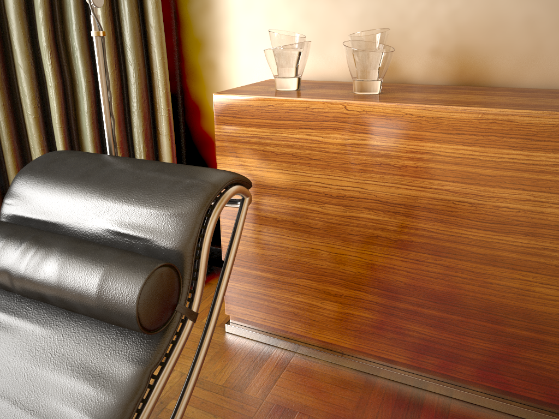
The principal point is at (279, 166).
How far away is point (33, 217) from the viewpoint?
110 centimetres

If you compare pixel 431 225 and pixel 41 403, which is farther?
pixel 431 225

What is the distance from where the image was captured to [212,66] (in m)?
2.02

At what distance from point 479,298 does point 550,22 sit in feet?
2.82

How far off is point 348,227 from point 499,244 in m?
0.42

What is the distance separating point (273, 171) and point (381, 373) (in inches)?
29.4

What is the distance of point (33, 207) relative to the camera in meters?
1.12

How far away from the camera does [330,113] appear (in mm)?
1385

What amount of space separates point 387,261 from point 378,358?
1.23ft

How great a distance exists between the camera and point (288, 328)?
5.45 feet

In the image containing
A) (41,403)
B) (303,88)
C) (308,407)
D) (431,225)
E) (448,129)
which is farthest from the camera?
(303,88)

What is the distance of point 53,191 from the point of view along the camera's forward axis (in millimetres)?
1110

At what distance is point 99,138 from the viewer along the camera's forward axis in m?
1.86

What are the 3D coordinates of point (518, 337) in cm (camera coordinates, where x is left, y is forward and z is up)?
(-66, 133, -47)

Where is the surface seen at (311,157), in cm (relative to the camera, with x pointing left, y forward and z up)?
(-10, 145, 2)

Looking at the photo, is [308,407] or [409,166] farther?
[308,407]

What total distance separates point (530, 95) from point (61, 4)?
1.60 meters

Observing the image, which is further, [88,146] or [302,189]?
[88,146]

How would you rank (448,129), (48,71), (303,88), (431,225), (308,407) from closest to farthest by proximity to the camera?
(448,129)
(431,225)
(308,407)
(303,88)
(48,71)

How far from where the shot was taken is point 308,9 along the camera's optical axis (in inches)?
70.2

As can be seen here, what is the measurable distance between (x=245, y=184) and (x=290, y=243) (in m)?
0.50

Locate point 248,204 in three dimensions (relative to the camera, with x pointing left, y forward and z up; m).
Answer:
(0.07, 1.11, -0.09)

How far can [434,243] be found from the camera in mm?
1356
